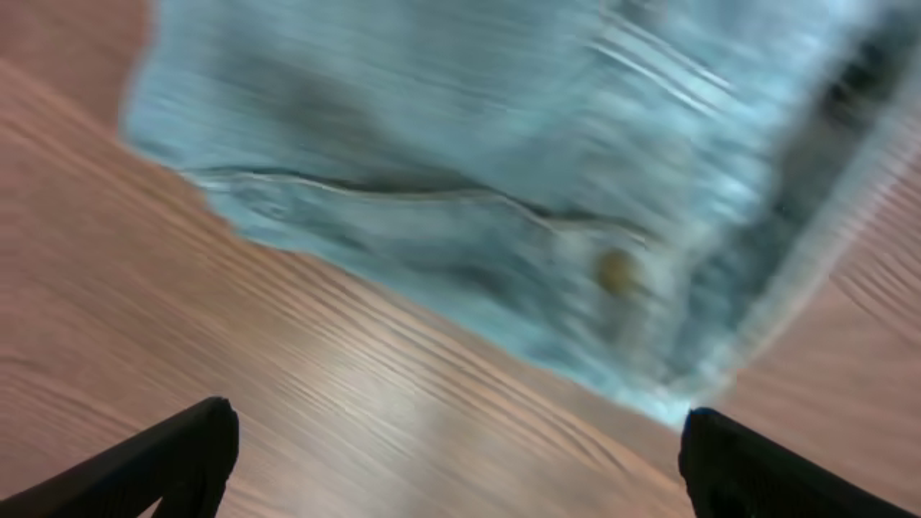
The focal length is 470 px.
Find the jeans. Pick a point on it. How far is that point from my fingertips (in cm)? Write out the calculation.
Where the fingertips would meet: at (457, 425), depth: about 9.5 cm
Jeans: at (502, 171), depth: about 21.0 cm
Forward = object depth - fingertip depth = 21.0 - 9.5 = 11.5 cm
Right of the fingertips: about 1.9 cm
Down from the fingertips: about -7.3 cm
Total distance = sqrt(forward^2 + right^2 + down^2) = sqrt(11.5^2 + 1.9^2 + (-7.3)^2) = 13.8 cm
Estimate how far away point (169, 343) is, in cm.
26.2
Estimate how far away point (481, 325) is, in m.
0.23
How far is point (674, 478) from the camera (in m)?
0.25
